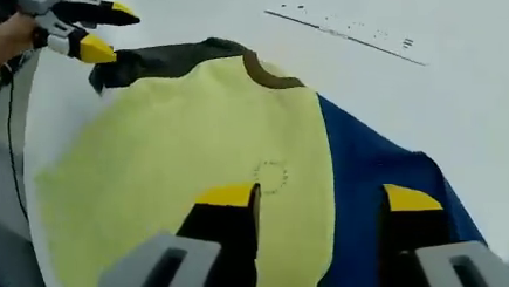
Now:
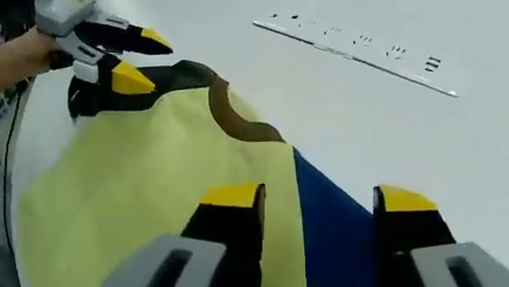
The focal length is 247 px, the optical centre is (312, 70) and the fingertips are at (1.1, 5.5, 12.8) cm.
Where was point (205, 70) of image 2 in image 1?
[232, 44]
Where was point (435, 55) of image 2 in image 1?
[410, 37]
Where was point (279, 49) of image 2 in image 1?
[291, 31]
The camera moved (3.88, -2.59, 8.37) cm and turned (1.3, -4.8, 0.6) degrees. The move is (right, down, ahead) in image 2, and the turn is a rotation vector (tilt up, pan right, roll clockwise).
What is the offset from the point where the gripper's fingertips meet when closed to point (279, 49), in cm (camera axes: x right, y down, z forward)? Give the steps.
Match in image 1: (291, 31)
Lens distortion: small
With the camera's turn undone = (291, 31) rotated by (-1.3, 4.8, -0.6) degrees = (311, 37)
Disparity in x = 311 - 279 = 32 px
Pixels from centre = 311 - 312 = -1 px
Depth = (focal length * move right - pixels from centre * move ahead) / disparity = (247 * 3.88 - (-1) * 8.37) / 32 = (958.36 - (-8.37)) / 32 = 966.73 / 32 = 30.2 cm
Right of the camera ~ -4.2 cm
Down from the camera ~ -2.6 cm
Offset = (right, down, depth) - fingertips = (-4.2, -2.6, 30.2) - (1.1, 5.5, 12.8) = (-5.3, -8.1, 17.4) cm
Would the fingertips close on that exact spot? no
